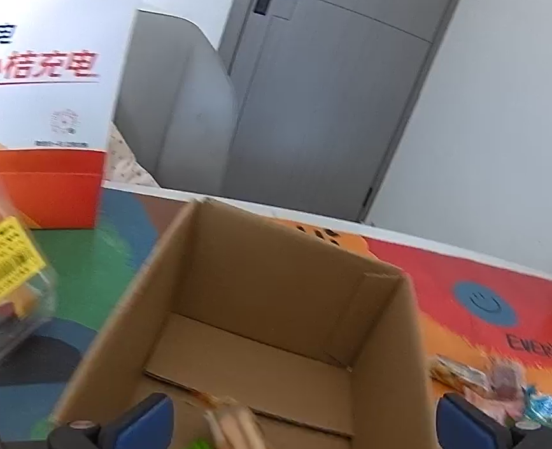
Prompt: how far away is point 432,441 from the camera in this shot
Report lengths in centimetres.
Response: 18.5

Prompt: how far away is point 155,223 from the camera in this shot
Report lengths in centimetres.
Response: 47.1

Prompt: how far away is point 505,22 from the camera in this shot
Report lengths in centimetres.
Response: 145.7

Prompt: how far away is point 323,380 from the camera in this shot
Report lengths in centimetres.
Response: 33.2

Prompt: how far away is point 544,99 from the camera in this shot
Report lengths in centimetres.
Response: 123.0

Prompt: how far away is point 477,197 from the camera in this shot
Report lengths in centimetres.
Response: 147.7

